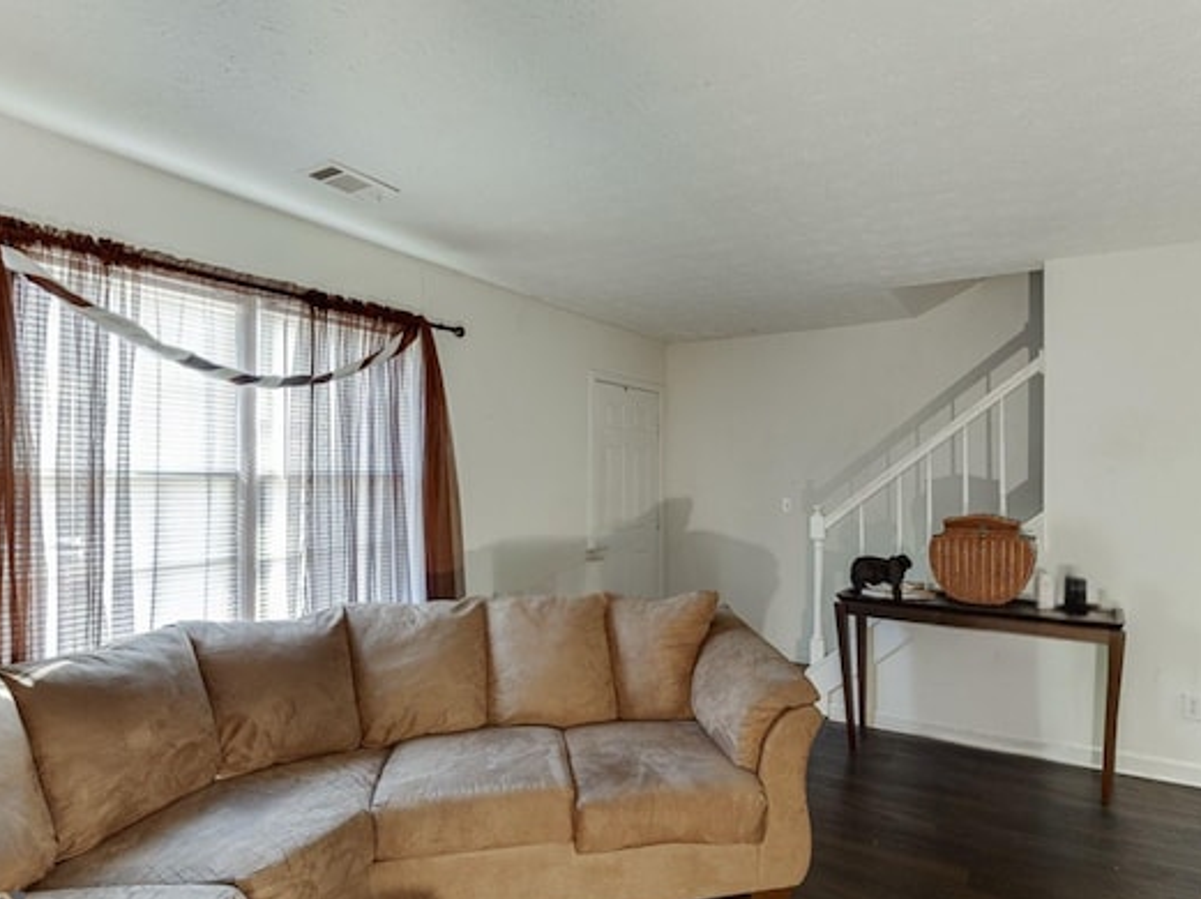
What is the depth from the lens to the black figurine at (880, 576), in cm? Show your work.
Edges: (849, 566), (912, 566)
Physical span across the view ≈ 31.0 cm
Span in pixels = 912 - 849 = 63 px
Focal length ≈ 670 px
Distance = focal length * physical span / span in pixels = 670 * 31.0 / 63 = 329.7 cm
